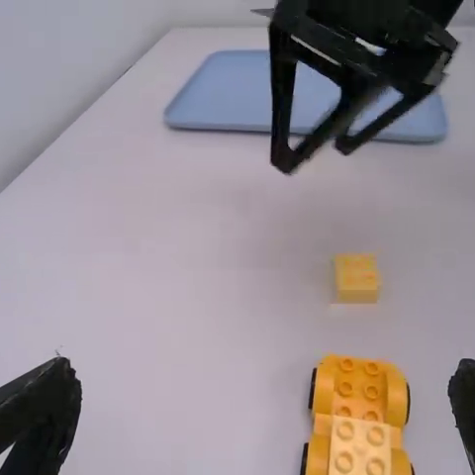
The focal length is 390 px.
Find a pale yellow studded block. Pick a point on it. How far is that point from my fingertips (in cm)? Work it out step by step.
Where the fingertips would meet: pixel (260, 381), depth ≈ 9.5 cm
Pale yellow studded block: pixel (356, 276), depth ≈ 30.9 cm
Ahead = object depth - fingertip depth = 30.9 - 9.5 = 21.4 cm
Right of the fingertips ≈ 7.8 cm
Down from the fingertips ≈ -0.6 cm
Straight-line distance = sqrt(ahead^2 + right^2 + down^2) = sqrt(21.4^2 + 7.8^2 + (-0.6)^2) = 22.8 cm
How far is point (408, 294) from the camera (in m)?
0.317
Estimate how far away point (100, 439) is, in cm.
25.1
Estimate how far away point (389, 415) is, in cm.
22.8
